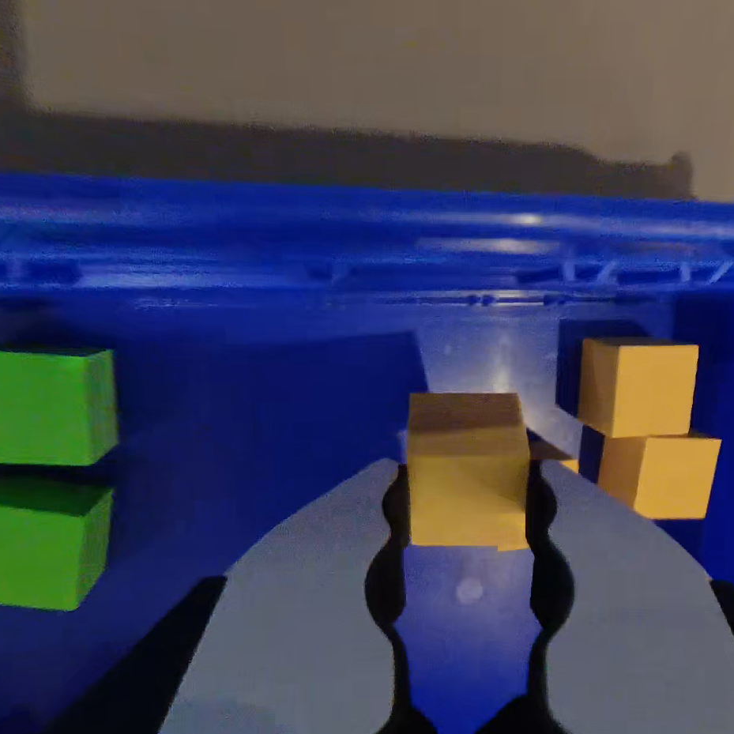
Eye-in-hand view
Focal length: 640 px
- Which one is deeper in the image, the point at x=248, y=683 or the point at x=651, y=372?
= point at x=651, y=372
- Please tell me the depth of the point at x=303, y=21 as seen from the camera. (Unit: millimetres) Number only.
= 182
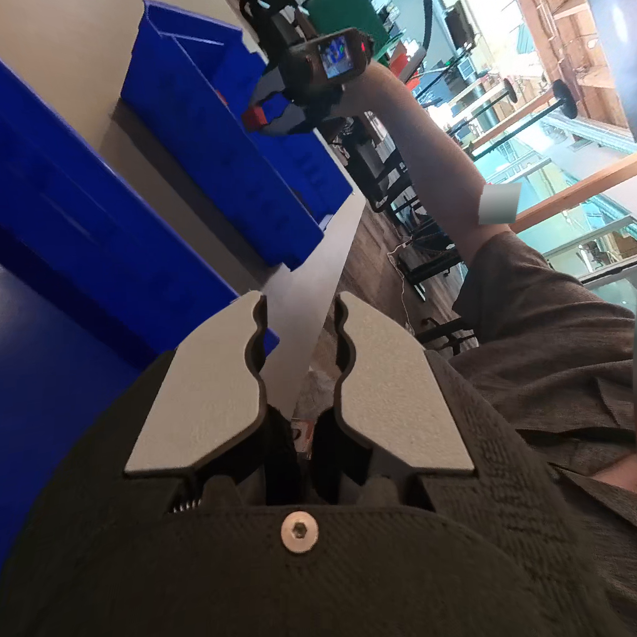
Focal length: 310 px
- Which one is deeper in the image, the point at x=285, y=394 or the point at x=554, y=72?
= point at x=554, y=72
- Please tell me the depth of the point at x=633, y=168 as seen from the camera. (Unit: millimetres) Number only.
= 3404
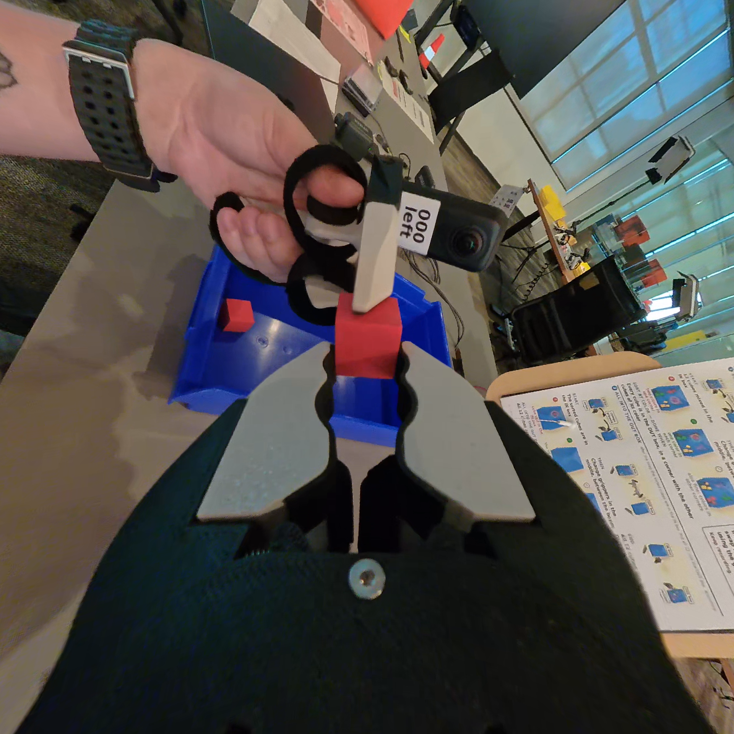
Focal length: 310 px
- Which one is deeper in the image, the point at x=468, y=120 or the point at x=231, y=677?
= point at x=468, y=120
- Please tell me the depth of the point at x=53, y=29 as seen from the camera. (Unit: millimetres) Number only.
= 159
